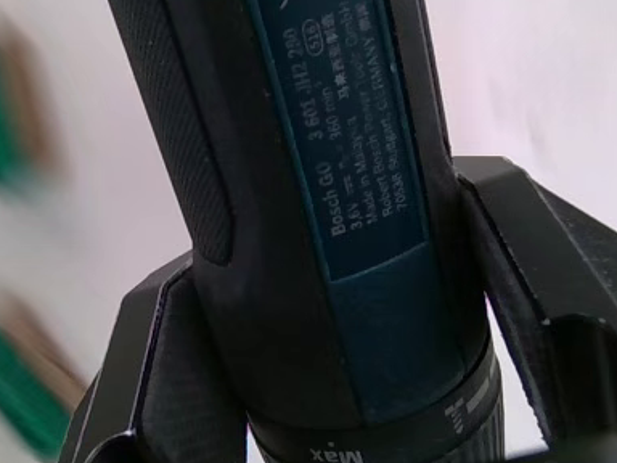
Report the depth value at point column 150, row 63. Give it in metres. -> 0.063
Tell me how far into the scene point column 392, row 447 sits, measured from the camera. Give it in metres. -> 0.079
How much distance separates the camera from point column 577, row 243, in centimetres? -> 6.8
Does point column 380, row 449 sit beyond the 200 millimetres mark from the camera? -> No.
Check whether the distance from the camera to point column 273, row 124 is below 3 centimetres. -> No.
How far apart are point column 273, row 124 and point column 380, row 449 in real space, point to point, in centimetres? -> 4.3
